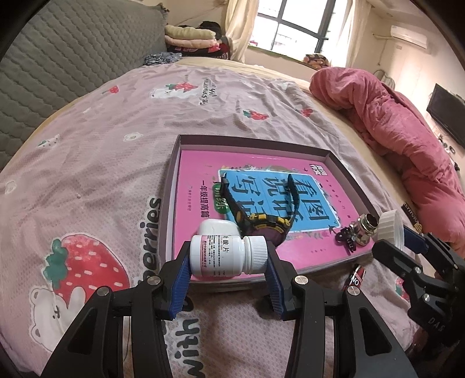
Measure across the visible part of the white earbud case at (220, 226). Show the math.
True size ≈ 3.8 cm
Opposite edges: (199, 226), (237, 227)
Size in pixels = √((237 − 199)² + (227 − 226)²) = 38 px
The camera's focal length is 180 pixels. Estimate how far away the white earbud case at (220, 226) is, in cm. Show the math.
Depth = focal length × true size ÷ size in pixels = 180 × 3.8 ÷ 38 = 18.0 cm
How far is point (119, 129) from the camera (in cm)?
29.2
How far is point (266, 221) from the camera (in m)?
0.161
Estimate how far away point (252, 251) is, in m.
0.102
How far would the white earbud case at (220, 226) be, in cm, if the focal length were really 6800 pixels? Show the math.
Depth = focal length × true size ÷ size in pixels = 6800 × 3.8 ÷ 38 = 680.0 cm
